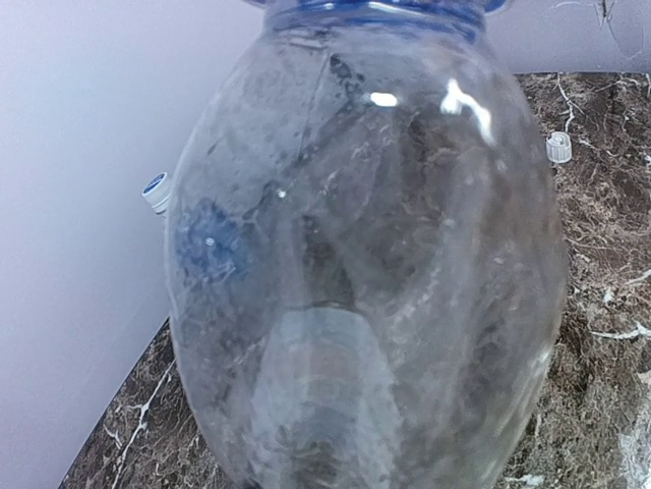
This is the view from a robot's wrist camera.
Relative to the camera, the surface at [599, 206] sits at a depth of 27.8 cm.
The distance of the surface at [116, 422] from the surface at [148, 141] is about 42.3 cm.
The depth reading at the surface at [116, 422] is 39.8 cm.
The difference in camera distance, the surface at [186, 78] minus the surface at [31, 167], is 15.8 cm.
